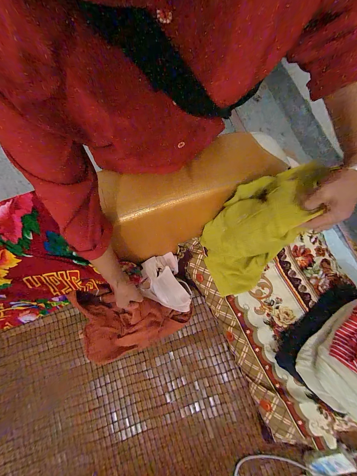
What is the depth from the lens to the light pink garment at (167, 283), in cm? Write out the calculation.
Opposite edges: (170, 252), (170, 309)
Real span across the view ≈ 19.1 cm
Span in pixels = 309 - 252 = 57 px
Focal length ≈ 190 px
Depth = focal length * real span / span in pixels = 190 * 19.1 / 57 = 63.7 cm
